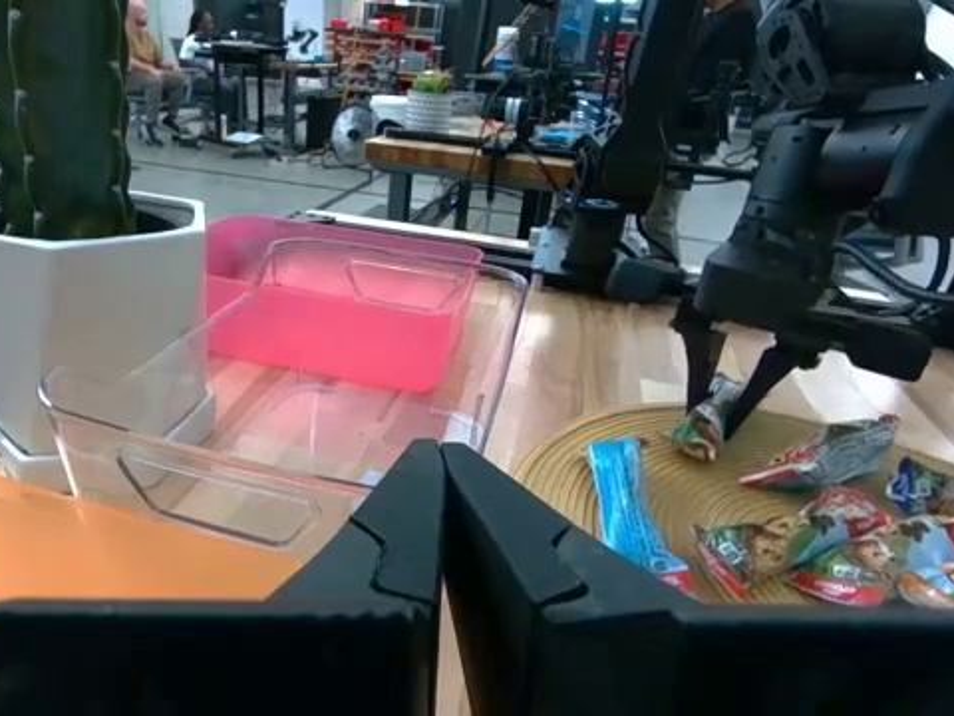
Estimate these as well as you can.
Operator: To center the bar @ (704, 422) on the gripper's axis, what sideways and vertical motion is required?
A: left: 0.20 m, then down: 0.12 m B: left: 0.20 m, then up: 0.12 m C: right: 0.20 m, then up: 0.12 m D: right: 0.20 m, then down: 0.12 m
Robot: D
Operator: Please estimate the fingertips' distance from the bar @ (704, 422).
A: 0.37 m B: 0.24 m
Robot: A
